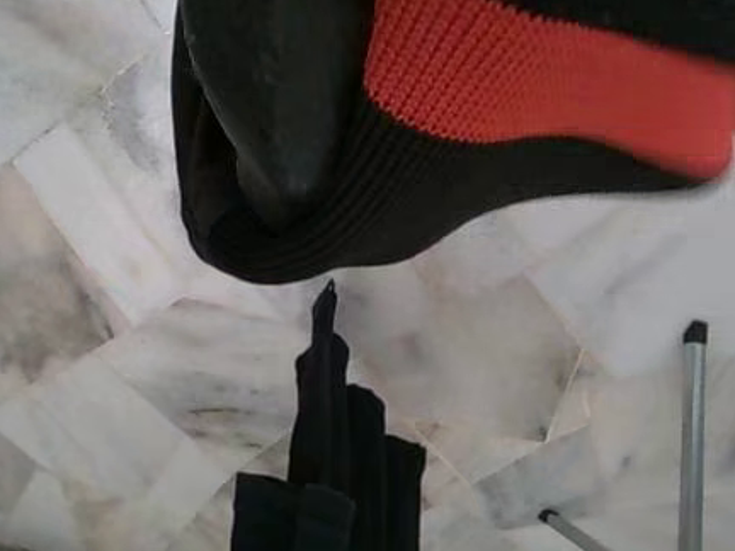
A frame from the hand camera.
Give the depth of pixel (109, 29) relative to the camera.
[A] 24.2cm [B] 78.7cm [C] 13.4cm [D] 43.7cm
B

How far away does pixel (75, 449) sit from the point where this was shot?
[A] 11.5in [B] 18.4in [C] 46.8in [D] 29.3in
C

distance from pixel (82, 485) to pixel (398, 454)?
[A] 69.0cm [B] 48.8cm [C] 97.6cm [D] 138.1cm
A

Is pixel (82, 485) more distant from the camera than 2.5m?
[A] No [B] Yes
A

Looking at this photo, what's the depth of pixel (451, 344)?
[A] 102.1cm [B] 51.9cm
A

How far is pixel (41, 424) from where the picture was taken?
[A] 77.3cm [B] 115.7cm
B

